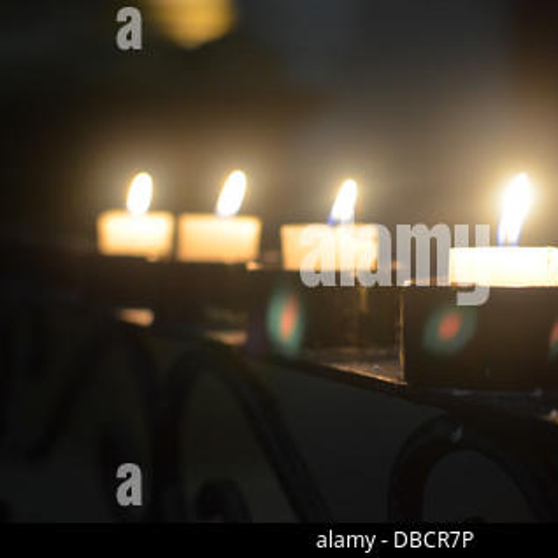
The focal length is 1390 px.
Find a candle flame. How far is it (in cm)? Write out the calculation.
Position in the image: (515, 209)
Opposite edges: (504, 244), (523, 172)
Size in pixels = √((523 - 504)² + (244 - 172)²) = 74 px
True size ≈ 2.6 cm
Distance = focal length · true size / size in pixels = 1390 · 2.6 / 74 = 48.8 cm
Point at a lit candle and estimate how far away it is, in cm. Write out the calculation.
Position in the image: (507, 251)
Opposite edges: (478, 283), (530, 185)
Size in pixels = √((530 - 478)² + (283 - 185)²) = 111 px
True size ≈ 3.7 cm
Distance = focal length · true size / size in pixels = 1390 · 3.7 / 111 = 46.3 cm
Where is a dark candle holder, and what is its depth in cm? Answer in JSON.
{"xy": [504, 337], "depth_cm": 44.7}
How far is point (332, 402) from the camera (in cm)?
70.9
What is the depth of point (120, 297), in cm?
72.2
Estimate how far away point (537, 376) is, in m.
0.449
